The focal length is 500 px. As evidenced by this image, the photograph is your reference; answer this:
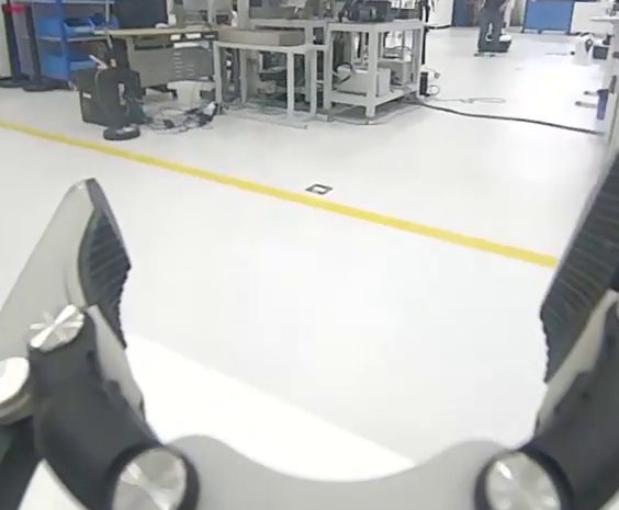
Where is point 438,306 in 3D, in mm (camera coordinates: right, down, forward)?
(465, 160, 1785)

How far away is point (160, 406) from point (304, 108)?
3.955 metres

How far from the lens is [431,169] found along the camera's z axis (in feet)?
9.771

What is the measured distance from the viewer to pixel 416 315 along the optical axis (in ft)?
5.737

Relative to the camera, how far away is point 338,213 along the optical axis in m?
2.455

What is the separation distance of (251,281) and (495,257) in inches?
39.92

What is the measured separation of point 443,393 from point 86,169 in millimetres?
2486

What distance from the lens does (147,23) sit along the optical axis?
4242 mm

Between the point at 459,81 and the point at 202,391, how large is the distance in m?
5.738

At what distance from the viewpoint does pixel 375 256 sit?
208.6cm

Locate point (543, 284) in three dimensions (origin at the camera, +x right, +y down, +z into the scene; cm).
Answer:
(90.2, 9.5, 187.7)

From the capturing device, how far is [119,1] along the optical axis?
419.6cm

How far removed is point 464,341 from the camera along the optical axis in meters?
1.625

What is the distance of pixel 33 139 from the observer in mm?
3482

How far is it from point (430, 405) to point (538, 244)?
1.098 m

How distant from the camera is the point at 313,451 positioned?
47.8cm

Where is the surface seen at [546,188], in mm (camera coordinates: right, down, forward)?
(1361, -397, 2689)

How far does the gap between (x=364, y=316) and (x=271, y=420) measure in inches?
49.51
